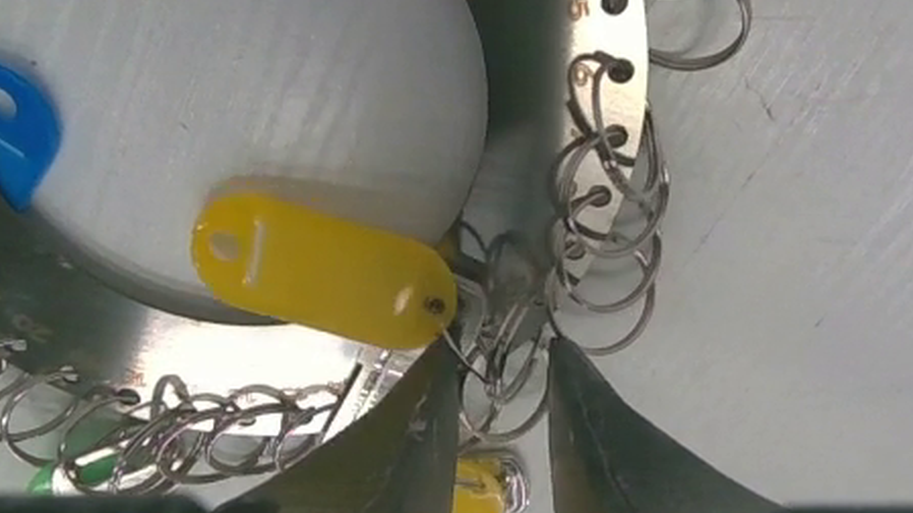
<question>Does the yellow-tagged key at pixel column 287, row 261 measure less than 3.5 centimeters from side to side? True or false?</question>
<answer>true</answer>
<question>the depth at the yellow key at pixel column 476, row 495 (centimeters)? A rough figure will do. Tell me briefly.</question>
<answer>17 centimeters or so.</answer>
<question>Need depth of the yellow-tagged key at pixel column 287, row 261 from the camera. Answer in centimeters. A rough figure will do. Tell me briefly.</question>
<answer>Depth: 14 centimeters.</answer>
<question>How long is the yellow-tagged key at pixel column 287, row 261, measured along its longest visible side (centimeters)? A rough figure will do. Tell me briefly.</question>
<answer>Maybe 5 centimeters.</answer>
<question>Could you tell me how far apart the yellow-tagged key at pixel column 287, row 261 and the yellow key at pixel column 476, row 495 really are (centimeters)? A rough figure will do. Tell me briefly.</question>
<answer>About 7 centimeters.</answer>
